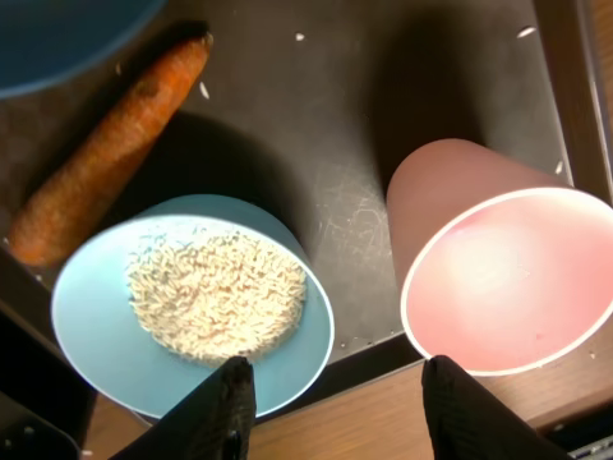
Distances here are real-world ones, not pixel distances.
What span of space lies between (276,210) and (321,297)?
2.00 inches

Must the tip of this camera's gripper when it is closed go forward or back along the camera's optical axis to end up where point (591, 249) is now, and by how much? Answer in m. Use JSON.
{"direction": "forward", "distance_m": 0.042}

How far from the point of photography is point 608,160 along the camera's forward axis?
0.186m

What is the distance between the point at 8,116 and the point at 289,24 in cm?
12.7

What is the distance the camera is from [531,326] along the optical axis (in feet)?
0.516

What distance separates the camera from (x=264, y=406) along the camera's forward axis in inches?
8.52

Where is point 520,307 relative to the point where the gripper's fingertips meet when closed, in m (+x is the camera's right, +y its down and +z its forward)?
(0.082, -0.002, 0.069)

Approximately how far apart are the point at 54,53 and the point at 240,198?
0.093 meters

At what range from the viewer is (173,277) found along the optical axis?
214mm

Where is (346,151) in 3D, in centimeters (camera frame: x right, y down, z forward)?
(1.9, -3.7, 19.5)

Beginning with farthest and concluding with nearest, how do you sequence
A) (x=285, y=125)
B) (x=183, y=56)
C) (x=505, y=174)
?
(x=285, y=125) → (x=183, y=56) → (x=505, y=174)

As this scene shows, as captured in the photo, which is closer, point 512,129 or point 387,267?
point 512,129

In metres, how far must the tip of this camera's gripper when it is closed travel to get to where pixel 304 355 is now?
0.120

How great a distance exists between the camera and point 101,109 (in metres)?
0.185

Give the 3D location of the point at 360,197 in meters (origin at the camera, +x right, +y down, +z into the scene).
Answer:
(0.027, -0.016, 0.207)

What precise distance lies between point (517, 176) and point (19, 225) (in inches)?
7.80

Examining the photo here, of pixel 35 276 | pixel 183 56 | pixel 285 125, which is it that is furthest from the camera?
pixel 35 276

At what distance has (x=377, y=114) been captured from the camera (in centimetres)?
18.7

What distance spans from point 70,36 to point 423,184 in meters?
0.131

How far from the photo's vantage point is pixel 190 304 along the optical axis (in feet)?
0.715

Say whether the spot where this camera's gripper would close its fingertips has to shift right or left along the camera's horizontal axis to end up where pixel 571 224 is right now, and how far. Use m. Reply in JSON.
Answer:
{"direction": "right", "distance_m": 0.090}

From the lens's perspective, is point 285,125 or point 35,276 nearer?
point 285,125

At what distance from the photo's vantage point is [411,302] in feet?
0.465

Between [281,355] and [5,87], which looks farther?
[281,355]

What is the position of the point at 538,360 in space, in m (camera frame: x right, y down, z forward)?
(0.087, 0.049, 0.150)

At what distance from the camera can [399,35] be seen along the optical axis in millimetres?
171

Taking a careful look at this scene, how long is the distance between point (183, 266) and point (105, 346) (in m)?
0.052
